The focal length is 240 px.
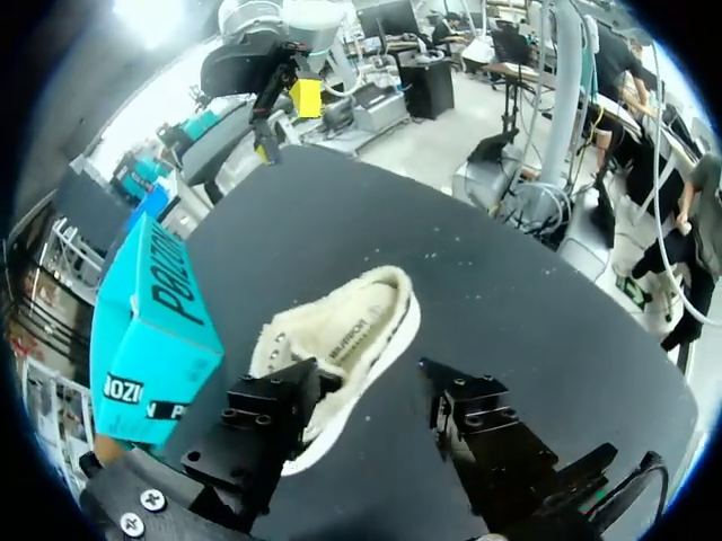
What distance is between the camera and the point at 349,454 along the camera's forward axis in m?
0.198

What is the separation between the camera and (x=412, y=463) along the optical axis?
0.180 meters

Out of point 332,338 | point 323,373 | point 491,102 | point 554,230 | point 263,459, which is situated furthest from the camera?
point 491,102

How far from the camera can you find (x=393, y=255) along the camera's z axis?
0.298 metres

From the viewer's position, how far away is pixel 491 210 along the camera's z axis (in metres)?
0.925

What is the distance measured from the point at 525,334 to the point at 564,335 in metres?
0.053

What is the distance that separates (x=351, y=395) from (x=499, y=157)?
3.793 ft

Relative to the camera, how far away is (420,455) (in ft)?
0.598

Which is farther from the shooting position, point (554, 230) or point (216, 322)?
point (554, 230)

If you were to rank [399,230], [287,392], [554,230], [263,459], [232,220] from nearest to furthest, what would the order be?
[263,459]
[287,392]
[399,230]
[232,220]
[554,230]

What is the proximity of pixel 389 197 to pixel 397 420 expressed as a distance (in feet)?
0.987

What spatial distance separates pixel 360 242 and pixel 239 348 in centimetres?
22.9

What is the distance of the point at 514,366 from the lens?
7.77 inches

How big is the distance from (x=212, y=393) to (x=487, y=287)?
15.81 inches

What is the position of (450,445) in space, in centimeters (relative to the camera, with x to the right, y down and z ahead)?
(2.8, 5.8, 6.3)

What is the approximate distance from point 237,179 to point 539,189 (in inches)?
108.48

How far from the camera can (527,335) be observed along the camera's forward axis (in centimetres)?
20.7

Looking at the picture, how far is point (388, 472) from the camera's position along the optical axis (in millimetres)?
180

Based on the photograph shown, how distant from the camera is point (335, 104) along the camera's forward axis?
70.61 inches

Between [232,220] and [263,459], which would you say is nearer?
[263,459]

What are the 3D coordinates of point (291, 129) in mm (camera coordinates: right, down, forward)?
(-423, -822, 1087)

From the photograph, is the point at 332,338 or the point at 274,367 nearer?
the point at 274,367

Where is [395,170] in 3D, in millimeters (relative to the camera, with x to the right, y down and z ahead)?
(187, -729, 1510)
